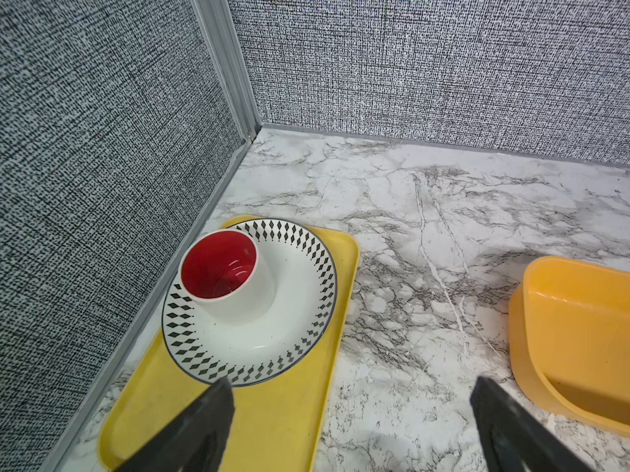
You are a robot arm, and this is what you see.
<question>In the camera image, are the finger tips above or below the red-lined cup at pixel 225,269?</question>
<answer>below</answer>
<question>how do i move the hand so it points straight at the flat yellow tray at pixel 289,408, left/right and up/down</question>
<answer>left 6.3cm, down 18.6cm</answer>
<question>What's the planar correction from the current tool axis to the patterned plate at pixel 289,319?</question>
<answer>left 7.2cm, down 13.9cm</answer>
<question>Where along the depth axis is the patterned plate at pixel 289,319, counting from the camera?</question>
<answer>32.4cm</answer>
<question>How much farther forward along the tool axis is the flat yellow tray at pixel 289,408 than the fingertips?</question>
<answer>11.1cm</answer>
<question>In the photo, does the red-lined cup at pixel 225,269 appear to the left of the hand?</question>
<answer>yes</answer>
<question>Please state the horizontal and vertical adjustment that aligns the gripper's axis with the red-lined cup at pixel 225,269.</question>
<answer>left 14.9cm, down 8.5cm</answer>
